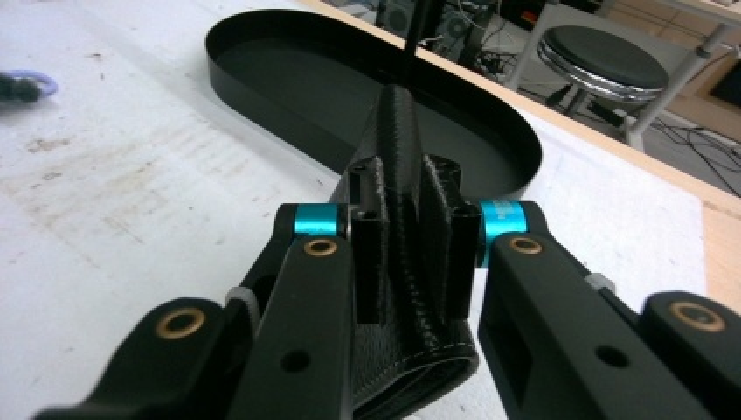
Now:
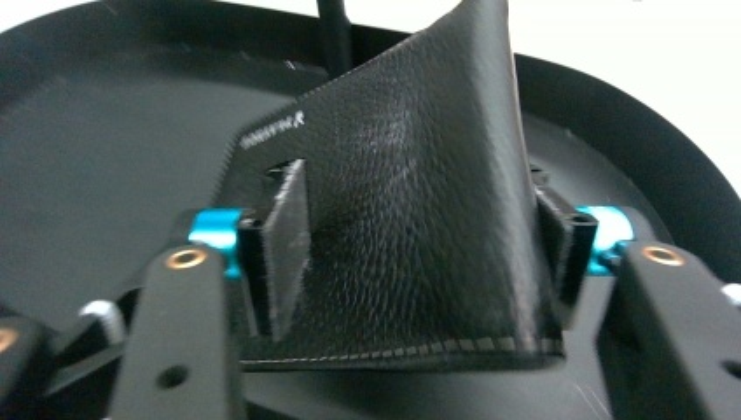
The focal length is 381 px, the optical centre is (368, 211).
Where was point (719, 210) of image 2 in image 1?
[533, 153]
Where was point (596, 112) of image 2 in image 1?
[506, 119]
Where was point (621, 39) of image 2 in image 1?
[541, 116]
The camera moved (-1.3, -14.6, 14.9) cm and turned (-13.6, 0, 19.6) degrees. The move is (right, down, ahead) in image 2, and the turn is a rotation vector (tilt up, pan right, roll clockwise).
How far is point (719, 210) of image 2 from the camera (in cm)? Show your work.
Same point in image 1: (533, 153)
Lens distortion: small
Without the rotation = (533, 153) rotated by (13.6, 0, -19.6) degrees = (500, -2)
Shift in x = 500 - 719 = -219 px
Pixels from centre = 500 - 368 = 132 px
Depth = (focal length × move right - pixels from centre × move ahead) / shift = (381 × (-1.3) - 132 × 14.9) / (-219) = (-495.3 - 1966.8) / (-219) = -2462.1 / (-219) = 11.2 cm
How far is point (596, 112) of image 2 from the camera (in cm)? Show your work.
Same point in image 1: (506, 119)
Lens distortion: small
Without the rotation = (506, 119) rotated by (13.6, 0, -19.6) degrees = (461, -30)
Shift in y = -30 - 112 = -142 px
Pixels from centre = -30 - 211 = -241 px
Depth = (focal length × move down - pixels from centre × move ahead) / shift = (381 × (-14.6) - (-241) × 14.9) / (-142) = (-5562.6 - (-3590.9)) / (-142) = -1971.7 / (-142) = 13.9 cm
